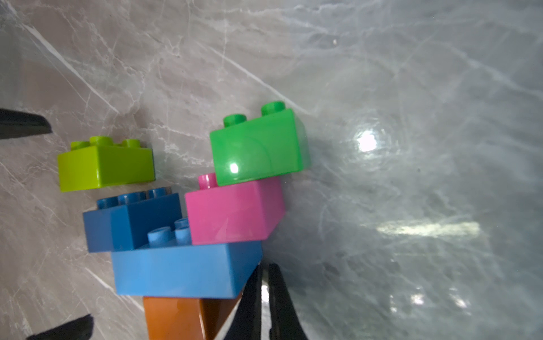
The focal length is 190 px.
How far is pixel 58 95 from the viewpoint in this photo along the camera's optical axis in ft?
0.491

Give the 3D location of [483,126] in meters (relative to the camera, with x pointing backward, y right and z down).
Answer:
(-0.071, 0.081, -0.014)

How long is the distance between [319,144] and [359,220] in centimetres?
3.6

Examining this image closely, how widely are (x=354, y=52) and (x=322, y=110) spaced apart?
26mm

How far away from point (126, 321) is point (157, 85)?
0.500 feet

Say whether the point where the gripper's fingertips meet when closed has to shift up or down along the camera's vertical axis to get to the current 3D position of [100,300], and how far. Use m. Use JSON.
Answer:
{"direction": "down", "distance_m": 0.043}

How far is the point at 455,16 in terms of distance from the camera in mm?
72

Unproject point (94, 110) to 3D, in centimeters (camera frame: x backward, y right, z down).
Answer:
(-13.7, -12.3, -3.7)

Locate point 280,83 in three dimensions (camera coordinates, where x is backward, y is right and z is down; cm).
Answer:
(-9.4, 0.8, -3.8)

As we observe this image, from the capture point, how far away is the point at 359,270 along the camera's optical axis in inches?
3.36

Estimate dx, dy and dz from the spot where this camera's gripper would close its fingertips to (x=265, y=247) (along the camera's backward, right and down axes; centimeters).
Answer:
(-0.4, -0.1, -1.1)

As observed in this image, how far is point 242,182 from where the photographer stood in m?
0.068

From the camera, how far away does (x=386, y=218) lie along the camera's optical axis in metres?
0.081

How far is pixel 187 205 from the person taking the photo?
75 mm

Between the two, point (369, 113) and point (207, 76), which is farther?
point (207, 76)

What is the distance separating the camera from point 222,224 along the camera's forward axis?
0.070 meters

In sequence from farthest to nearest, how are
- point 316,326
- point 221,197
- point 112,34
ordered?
1. point 112,34
2. point 316,326
3. point 221,197

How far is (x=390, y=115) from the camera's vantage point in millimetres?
80

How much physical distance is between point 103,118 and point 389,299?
195 mm

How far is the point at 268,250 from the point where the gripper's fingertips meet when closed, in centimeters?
1.0

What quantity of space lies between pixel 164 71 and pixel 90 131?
0.252 ft

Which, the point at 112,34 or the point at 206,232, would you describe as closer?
the point at 206,232

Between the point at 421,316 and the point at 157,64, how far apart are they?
180mm

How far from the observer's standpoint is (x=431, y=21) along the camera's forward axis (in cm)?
7.4

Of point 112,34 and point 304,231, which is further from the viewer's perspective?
point 112,34

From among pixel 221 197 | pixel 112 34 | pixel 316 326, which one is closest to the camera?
pixel 221 197

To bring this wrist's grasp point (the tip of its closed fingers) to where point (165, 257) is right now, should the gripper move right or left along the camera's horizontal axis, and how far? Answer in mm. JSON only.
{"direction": "left", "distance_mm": 42}
